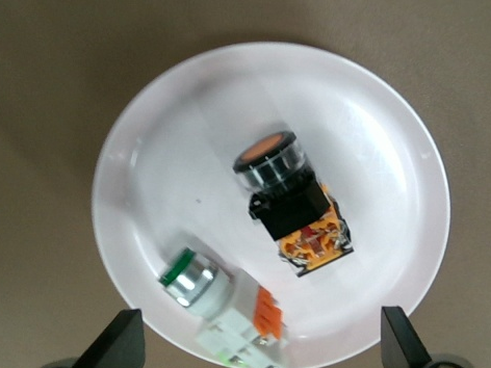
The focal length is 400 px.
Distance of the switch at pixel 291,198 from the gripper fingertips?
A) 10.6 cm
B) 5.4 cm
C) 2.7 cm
B)
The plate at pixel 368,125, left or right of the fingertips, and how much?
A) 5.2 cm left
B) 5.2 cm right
B)
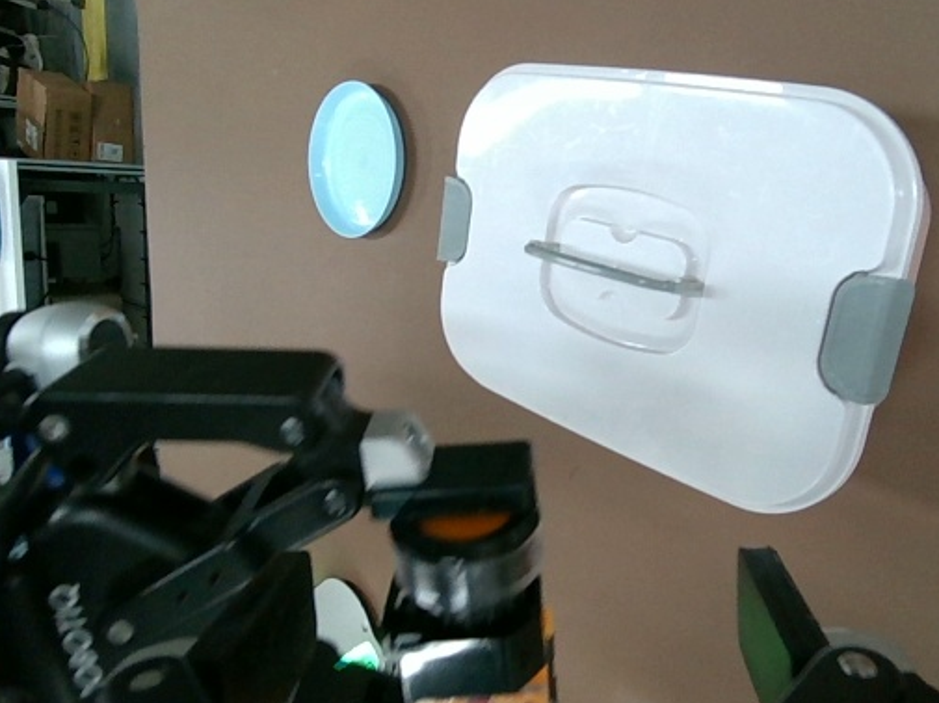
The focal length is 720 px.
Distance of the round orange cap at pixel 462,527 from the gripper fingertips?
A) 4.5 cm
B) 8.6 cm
B)
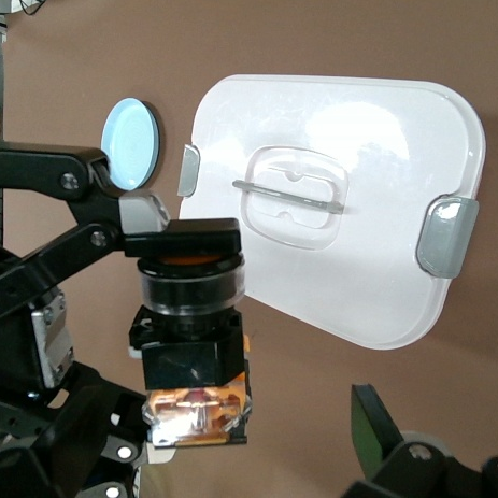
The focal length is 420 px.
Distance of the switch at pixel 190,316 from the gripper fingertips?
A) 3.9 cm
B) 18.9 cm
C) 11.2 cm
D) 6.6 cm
A)
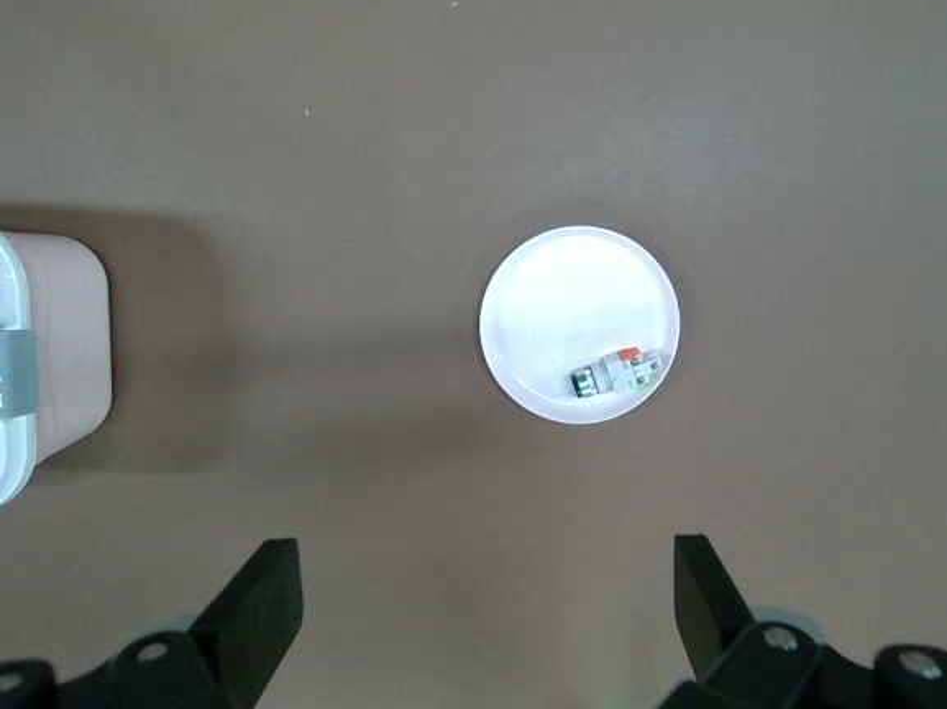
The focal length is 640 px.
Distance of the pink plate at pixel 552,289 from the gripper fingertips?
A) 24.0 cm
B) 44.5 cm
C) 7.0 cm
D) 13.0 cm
B)
